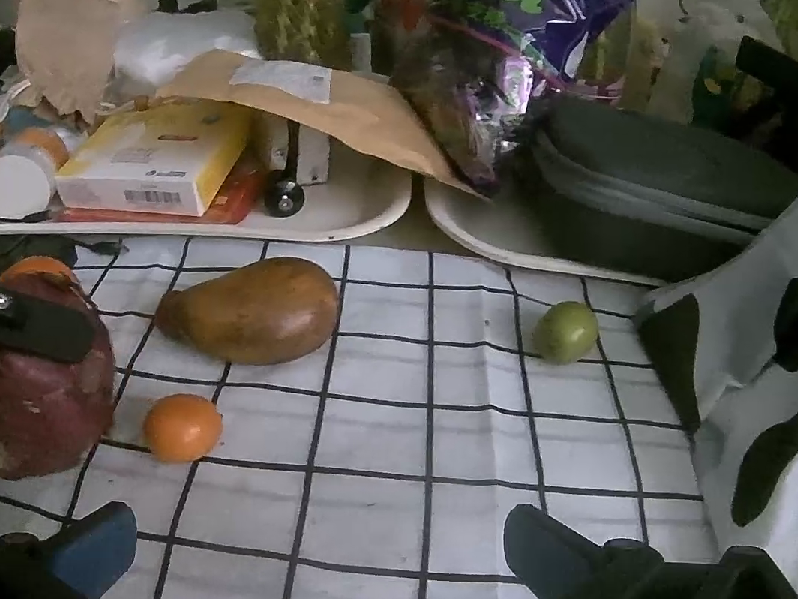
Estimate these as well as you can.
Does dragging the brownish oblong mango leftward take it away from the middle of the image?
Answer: yes
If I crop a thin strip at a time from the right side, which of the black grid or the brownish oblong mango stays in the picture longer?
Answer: the brownish oblong mango
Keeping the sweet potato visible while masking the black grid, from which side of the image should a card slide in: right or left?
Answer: right
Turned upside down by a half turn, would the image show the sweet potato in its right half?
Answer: yes
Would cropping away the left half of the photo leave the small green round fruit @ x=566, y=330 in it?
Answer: yes
